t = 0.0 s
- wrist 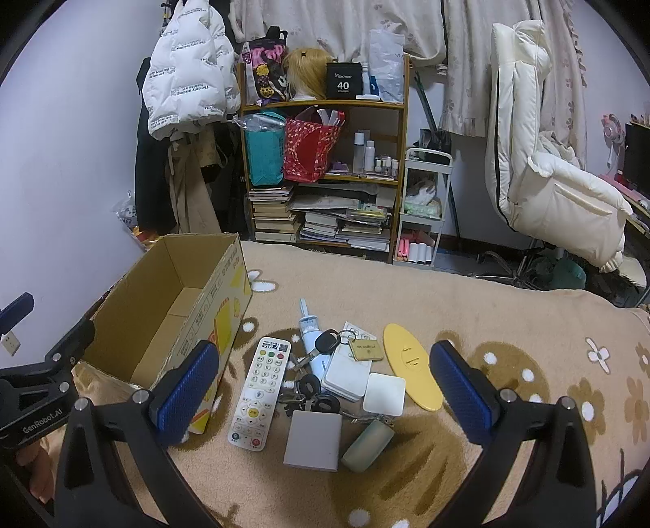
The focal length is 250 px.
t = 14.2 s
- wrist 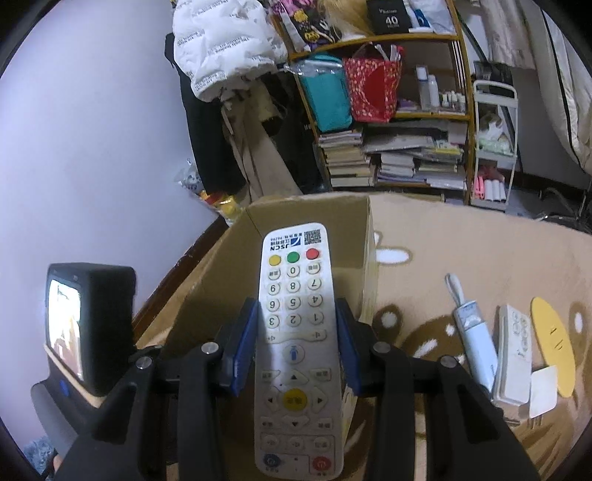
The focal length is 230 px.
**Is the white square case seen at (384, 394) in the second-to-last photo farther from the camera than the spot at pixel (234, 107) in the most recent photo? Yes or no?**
no

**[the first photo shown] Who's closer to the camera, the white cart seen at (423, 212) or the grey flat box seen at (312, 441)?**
the grey flat box

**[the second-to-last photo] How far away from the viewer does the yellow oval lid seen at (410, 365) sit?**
around 11.1 inches

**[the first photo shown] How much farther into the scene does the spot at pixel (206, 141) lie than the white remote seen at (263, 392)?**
around 25.9 inches

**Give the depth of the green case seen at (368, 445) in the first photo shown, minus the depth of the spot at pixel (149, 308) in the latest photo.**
-30.4 inches

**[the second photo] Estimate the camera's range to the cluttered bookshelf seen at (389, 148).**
around 32.2 inches

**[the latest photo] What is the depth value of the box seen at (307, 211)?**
around 9.1 inches

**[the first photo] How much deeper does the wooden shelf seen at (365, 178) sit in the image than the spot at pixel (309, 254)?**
around 17.4 inches

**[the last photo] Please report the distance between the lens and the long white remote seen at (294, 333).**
around 4.1 inches

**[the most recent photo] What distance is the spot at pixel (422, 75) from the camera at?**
around 22.5 inches

